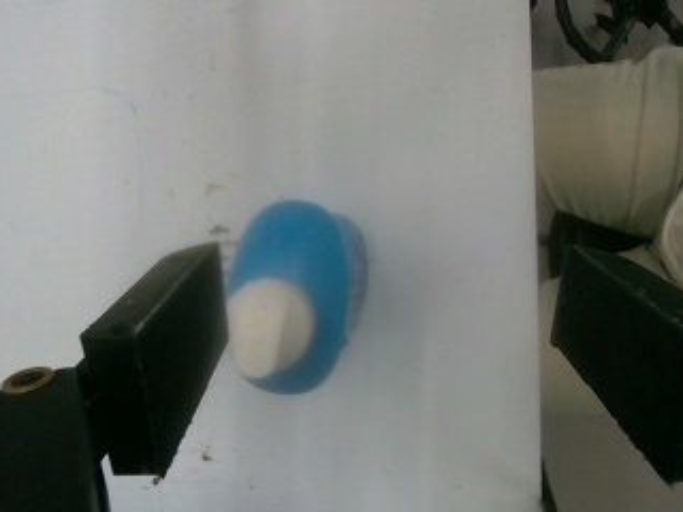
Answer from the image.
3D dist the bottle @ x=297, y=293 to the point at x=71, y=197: 11.4 inches
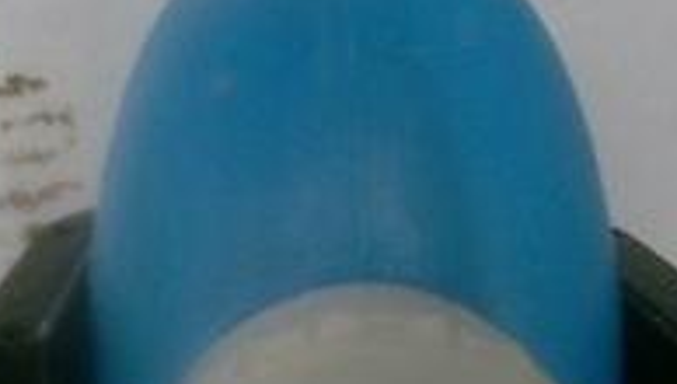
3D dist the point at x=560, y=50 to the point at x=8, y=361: 7.6 inches
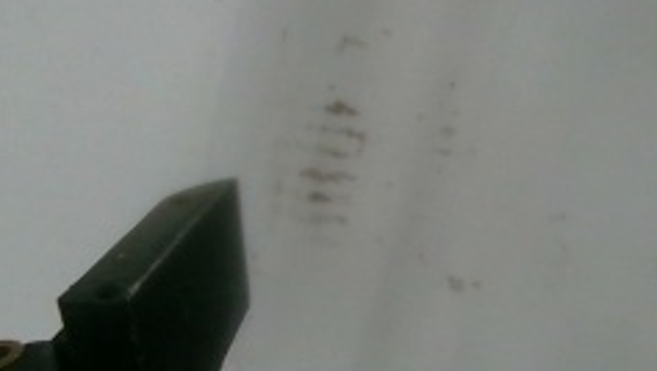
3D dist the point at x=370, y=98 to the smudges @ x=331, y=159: 1.4 inches
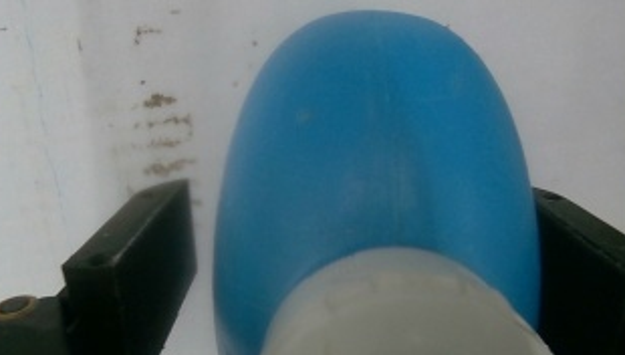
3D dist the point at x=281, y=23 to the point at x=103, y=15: 3.4 inches
